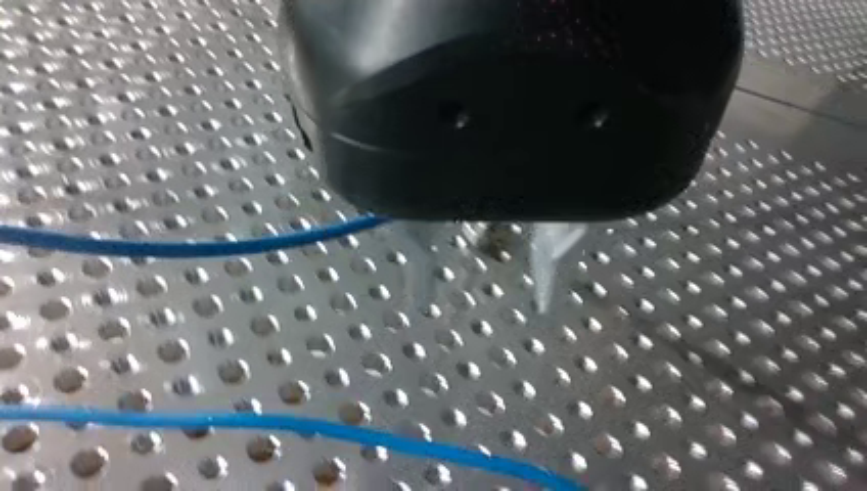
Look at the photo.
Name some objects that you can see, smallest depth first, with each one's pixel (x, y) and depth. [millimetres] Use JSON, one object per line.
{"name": "blue cable", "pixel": [76, 416], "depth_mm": 176}
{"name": "blue cable", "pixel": [17, 236], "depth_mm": 212}

